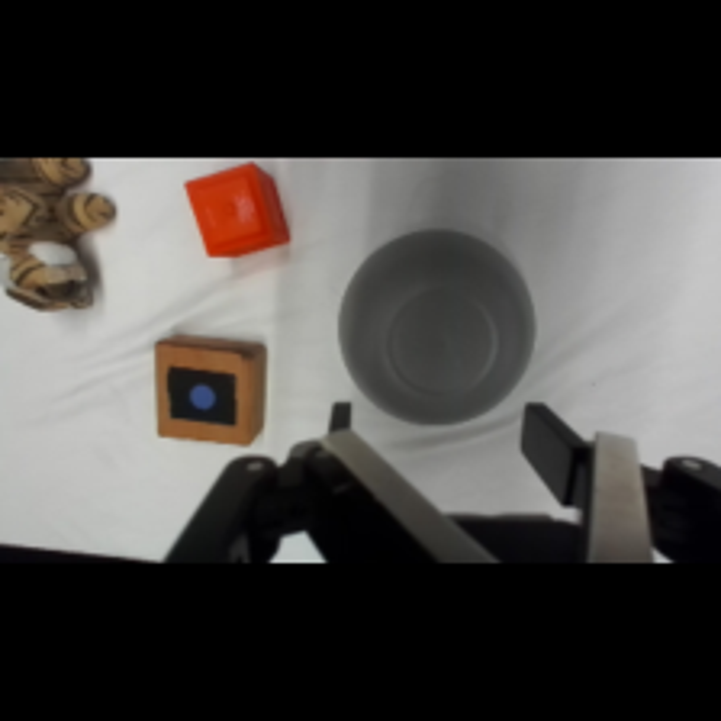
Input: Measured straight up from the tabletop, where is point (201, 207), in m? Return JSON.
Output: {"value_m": 0.052}
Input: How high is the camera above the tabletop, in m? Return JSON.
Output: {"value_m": 0.359}
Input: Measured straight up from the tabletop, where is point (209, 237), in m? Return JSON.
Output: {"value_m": 0.051}
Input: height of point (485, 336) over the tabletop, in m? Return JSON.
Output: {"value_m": 0.066}
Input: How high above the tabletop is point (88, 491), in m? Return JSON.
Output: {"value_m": 0.000}
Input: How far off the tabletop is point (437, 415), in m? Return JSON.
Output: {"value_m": 0.059}
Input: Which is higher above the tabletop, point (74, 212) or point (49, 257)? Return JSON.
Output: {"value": "point (49, 257)"}
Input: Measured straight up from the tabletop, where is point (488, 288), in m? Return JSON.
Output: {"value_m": 0.061}
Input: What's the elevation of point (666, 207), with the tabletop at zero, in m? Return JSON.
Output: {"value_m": 0.000}
